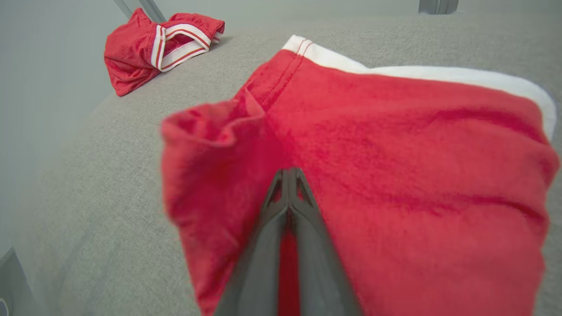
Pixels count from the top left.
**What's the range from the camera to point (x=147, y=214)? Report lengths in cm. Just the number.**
18.6

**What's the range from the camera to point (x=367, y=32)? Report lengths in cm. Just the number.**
24.4

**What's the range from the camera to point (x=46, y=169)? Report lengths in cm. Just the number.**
31.8

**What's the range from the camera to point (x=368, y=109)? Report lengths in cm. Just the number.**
11.2

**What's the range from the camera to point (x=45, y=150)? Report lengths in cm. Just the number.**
71.3

